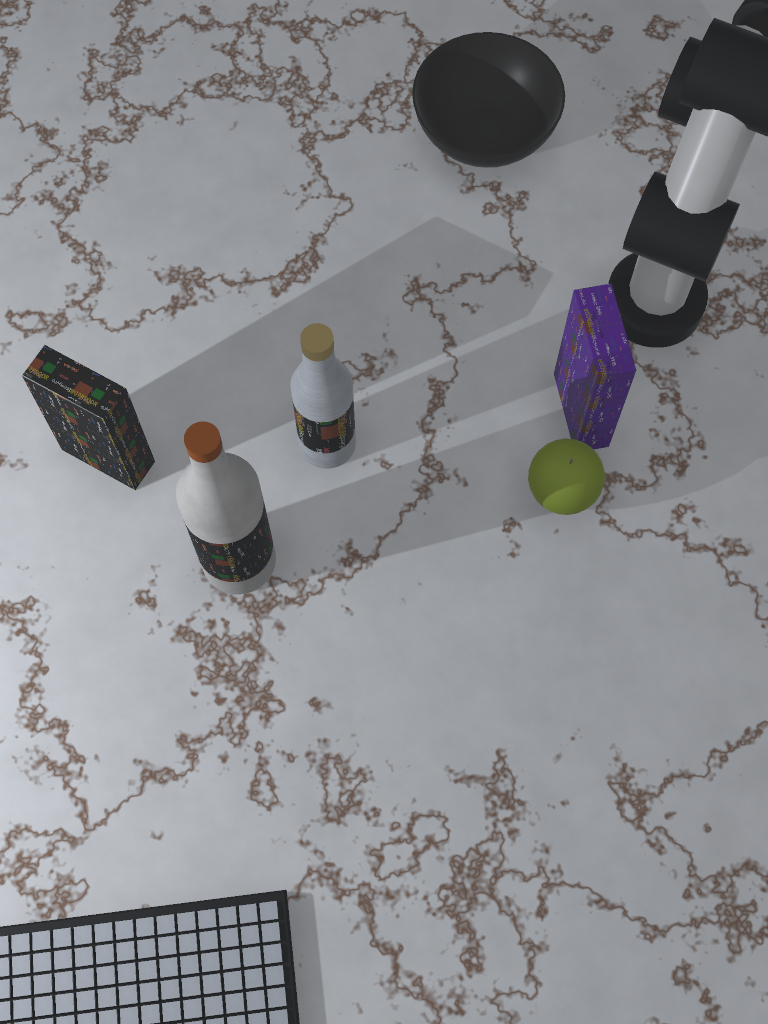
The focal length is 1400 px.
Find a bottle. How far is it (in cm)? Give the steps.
Position in the image: (323, 401)
Opposite edges: (292, 400), (352, 391)
Apparent size = sqrt((352 - 292)**2 + (400 - 391)**2) = 61 px
Physical size ~ 5.8 cm
Depth = focal length * physical size / apparent size = 1400 * 5.8 / 61 = 133.1 cm
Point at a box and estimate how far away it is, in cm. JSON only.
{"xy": [594, 366], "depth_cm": 131.4}
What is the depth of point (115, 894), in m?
1.313
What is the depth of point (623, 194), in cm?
159.0
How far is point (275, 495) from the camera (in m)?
1.458
